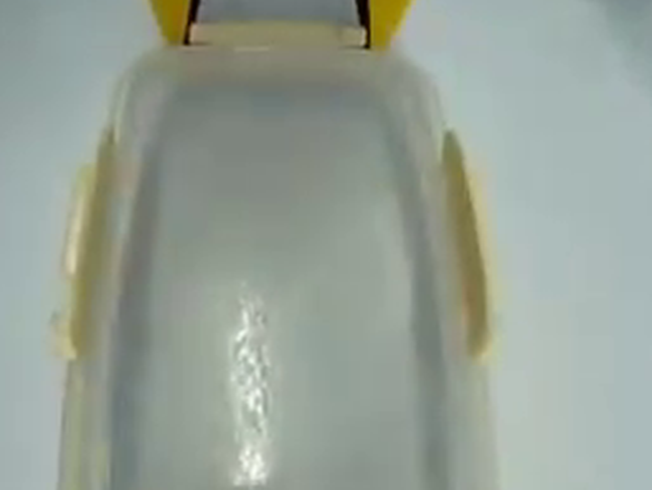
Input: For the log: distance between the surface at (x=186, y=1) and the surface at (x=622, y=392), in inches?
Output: 8.2 inches.
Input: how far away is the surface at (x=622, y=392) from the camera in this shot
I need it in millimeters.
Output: 178 millimeters.
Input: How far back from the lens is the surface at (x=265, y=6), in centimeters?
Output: 26.9 centimeters.
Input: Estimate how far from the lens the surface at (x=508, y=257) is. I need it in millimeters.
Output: 200 millimeters.
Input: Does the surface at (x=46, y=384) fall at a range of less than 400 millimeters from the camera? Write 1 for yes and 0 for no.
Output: 1
